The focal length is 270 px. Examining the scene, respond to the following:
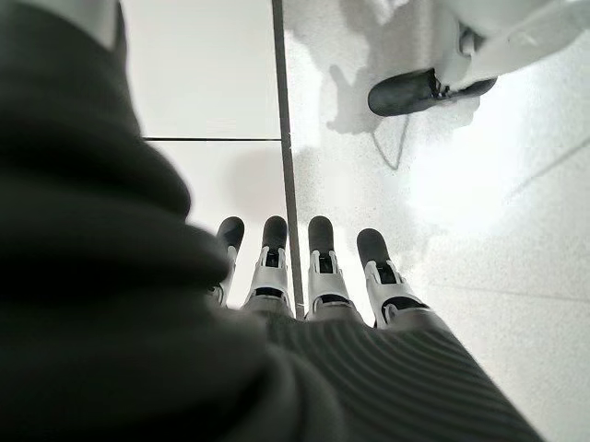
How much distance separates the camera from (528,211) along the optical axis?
0.407m

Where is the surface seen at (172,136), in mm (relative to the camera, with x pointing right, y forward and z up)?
(-101, 279, 89)

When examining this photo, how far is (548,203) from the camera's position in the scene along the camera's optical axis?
39.5 cm

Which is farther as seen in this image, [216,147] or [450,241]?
[450,241]

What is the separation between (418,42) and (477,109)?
0.136m

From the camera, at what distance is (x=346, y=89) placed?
481 millimetres

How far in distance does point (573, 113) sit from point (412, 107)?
20.9 cm

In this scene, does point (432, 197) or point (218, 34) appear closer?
point (218, 34)

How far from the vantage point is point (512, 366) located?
0.469 meters

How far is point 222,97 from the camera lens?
344 millimetres

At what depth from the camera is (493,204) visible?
42.7 centimetres

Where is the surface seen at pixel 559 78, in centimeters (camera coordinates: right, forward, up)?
(39.3, 35.7, 19.7)

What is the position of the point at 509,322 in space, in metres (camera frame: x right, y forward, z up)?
(0.403, 0.457, -0.169)

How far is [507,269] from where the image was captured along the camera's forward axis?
43.9cm

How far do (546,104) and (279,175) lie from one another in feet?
1.289

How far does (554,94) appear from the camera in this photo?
364 millimetres

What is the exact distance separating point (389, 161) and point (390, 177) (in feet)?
0.090

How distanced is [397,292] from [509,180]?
459 mm

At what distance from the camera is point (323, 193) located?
54.2cm

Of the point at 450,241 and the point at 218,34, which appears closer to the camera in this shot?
the point at 218,34

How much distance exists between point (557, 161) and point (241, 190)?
0.451m
